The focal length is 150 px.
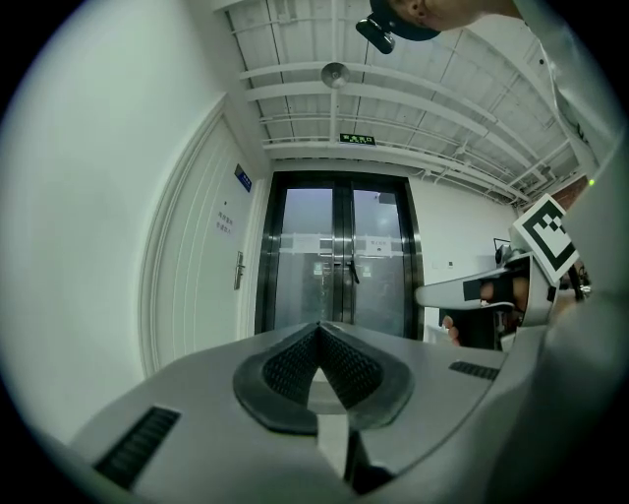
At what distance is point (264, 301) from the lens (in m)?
1.568

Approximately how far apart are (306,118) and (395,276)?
200.0 cm

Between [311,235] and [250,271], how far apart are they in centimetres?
80.2

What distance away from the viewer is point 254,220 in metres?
1.398

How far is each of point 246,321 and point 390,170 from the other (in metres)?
2.527

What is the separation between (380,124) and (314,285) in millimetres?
1921

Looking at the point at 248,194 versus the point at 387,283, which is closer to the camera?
the point at 248,194

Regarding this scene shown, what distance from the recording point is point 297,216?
1.832m

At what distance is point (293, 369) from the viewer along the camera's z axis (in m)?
0.067

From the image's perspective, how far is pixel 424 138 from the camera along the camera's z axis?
1.318 metres

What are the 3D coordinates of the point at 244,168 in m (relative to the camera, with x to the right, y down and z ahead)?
(-0.645, -0.735, 1.178)

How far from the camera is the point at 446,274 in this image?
146.3 centimetres

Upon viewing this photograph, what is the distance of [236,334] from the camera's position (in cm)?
111.9

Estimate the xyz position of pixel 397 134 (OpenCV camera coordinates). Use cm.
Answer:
(97.7, -137.0, 136.4)

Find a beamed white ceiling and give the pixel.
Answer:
(443,99)

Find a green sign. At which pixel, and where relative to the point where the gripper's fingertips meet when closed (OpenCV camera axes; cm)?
(357,139), offset (36.9, -104.5, 101.6)

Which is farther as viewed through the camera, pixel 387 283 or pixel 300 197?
pixel 300 197

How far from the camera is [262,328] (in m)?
1.489

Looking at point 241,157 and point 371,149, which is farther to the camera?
point 371,149
